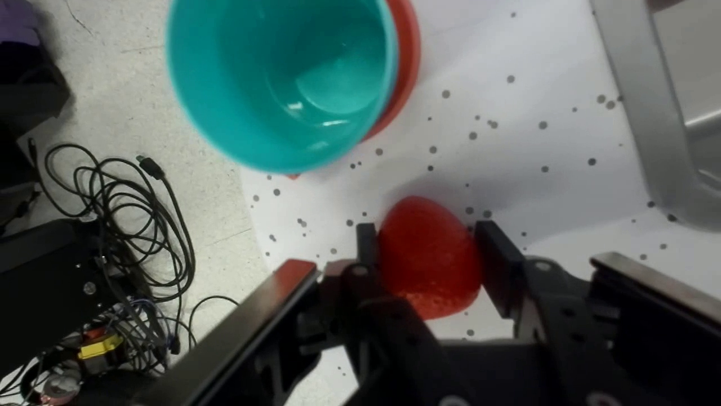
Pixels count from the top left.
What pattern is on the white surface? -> It has scattered grey dots of different sizes.
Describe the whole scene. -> A black gripper reaches over a white surface with a rounded red object between its fingers. A teal cup sits with a reddish one just behind or beneath it, and part of a grey metal tray or basin shows on the right. On the left, tangled black cables and dark equipment lie on a pale floor.
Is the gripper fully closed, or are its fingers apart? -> The gripper's fingers are apart, with a red object between them.
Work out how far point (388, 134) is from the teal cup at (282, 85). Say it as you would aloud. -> five centimetres
